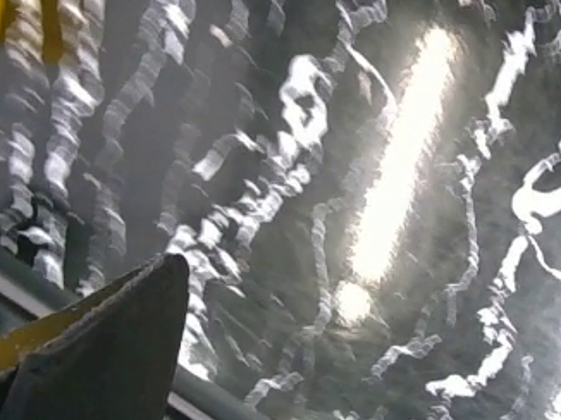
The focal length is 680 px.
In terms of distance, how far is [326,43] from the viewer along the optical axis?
333mm

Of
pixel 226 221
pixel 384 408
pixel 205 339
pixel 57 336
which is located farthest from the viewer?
pixel 205 339

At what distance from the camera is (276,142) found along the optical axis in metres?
0.360

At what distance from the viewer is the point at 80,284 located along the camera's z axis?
462 millimetres

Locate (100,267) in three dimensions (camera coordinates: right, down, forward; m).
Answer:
(-0.111, 0.036, 0.449)

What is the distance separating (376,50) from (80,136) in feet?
0.683

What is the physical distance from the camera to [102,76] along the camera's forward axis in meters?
0.419

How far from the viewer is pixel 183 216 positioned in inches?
15.91

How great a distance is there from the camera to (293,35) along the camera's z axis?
343mm

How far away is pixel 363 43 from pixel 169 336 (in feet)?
0.711

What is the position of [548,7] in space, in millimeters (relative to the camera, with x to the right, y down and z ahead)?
(114, -87, 272)

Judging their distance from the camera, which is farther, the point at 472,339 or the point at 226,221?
the point at 226,221

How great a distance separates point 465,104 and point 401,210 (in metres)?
0.061

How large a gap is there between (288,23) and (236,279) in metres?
0.145

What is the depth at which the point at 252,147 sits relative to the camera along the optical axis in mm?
369

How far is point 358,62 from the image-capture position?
326 mm

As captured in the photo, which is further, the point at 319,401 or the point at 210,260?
the point at 210,260

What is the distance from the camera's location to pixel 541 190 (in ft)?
0.943

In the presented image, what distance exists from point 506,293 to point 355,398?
0.347 ft

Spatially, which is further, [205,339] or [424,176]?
[205,339]

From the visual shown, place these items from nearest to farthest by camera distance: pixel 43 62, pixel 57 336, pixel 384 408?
pixel 57 336 → pixel 384 408 → pixel 43 62

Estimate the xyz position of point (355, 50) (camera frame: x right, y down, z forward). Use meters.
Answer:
(0.036, -0.078, 0.325)

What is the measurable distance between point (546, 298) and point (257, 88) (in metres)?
0.181
